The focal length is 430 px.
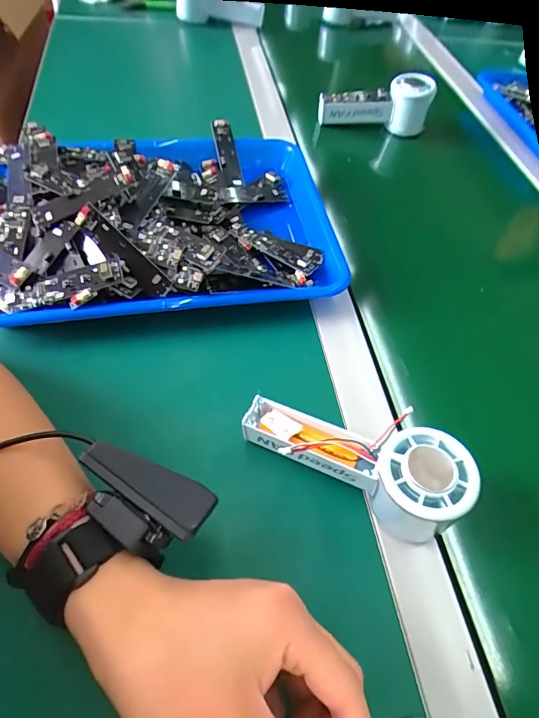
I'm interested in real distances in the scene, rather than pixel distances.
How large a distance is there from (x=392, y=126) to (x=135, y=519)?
2.026 ft

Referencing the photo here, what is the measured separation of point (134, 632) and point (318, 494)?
0.494 feet

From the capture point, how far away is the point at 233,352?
0.371 m

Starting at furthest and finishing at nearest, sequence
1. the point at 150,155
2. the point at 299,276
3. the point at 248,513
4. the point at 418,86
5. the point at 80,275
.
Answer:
the point at 418,86
the point at 150,155
the point at 299,276
the point at 80,275
the point at 248,513

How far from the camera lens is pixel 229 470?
0.314m

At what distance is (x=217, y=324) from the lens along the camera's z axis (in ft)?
1.211

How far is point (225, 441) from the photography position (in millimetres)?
327

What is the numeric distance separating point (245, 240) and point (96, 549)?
0.296m

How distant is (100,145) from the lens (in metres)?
0.438

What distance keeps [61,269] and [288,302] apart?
188 millimetres

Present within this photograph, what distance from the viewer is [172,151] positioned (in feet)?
1.537

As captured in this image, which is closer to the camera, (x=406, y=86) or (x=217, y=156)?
(x=217, y=156)

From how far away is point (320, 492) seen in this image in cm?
30.0

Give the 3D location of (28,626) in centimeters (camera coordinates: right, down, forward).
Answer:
(-14.6, 16.2, 26.1)

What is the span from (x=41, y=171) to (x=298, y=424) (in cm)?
31.5

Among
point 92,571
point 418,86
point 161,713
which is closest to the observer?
point 161,713

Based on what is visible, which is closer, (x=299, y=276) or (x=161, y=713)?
(x=161, y=713)

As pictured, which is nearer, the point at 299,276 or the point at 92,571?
the point at 92,571

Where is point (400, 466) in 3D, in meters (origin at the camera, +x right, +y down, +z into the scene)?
(0.080, 0.066, 0.263)

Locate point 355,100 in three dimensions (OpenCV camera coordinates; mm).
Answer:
(119, -358, 597)

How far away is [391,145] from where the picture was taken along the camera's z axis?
2.125ft

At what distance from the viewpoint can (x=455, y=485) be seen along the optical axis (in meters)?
0.253

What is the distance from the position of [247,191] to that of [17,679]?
0.455 metres
